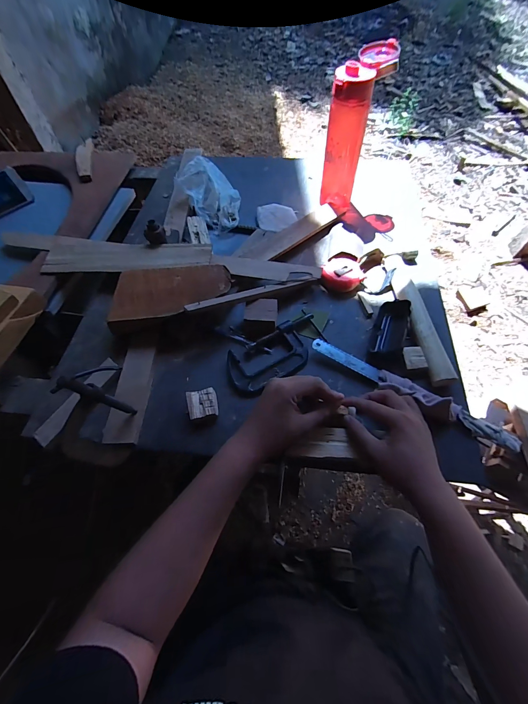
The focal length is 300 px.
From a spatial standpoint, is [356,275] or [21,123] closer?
[356,275]

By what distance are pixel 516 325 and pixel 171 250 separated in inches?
63.12

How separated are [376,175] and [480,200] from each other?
658 millimetres

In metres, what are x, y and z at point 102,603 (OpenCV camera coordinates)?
(-0.160, 0.249, 0.301)

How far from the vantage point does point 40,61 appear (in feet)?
4.315

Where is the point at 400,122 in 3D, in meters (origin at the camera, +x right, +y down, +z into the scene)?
(0.999, -1.680, 2.225)

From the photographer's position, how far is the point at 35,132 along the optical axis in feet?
3.351

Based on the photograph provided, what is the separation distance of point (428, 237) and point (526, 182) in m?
0.975

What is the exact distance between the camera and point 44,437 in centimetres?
41.7

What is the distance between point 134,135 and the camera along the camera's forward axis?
174.7 cm

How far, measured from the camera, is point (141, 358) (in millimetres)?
495

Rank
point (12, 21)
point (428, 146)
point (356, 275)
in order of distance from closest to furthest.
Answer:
point (356, 275)
point (12, 21)
point (428, 146)

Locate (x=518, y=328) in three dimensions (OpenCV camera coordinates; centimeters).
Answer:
(118.7, -10.8, 141.7)

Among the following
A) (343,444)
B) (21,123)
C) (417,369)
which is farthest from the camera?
(21,123)

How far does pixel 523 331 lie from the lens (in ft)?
4.637

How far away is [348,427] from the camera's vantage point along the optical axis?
0.402m

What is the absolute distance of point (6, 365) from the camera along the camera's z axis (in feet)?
1.600

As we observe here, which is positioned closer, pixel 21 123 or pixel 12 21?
pixel 21 123

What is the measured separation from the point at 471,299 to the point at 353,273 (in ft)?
4.043

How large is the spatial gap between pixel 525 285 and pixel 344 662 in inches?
69.23

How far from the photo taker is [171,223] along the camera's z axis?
660mm

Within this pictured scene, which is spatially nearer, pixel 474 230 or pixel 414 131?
pixel 474 230

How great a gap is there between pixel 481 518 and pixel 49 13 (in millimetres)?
2685
